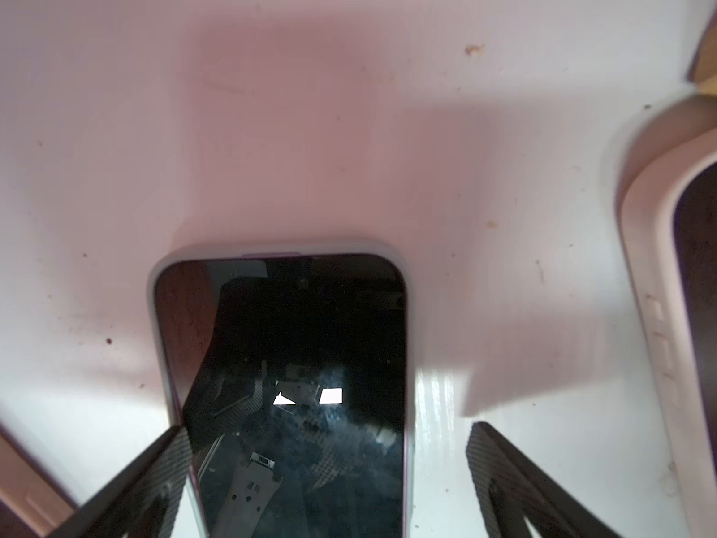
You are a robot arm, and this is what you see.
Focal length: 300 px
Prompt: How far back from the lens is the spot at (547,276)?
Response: Maybe 9.6 centimeters.

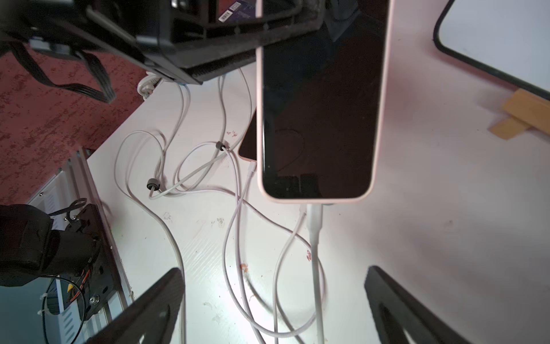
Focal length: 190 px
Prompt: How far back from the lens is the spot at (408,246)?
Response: Maybe 21.4 centimeters.

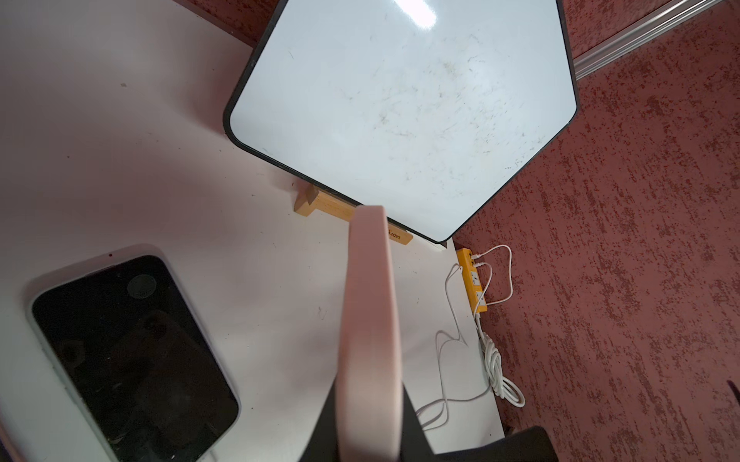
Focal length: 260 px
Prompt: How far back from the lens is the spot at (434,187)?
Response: Maybe 39.0 centimeters.

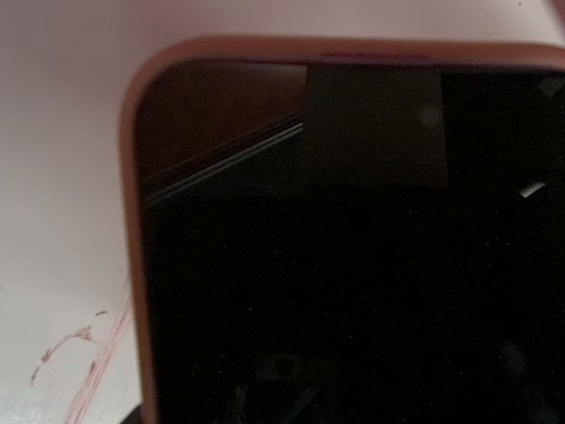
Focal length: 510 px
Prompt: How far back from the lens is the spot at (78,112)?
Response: Maybe 17.2 centimeters.

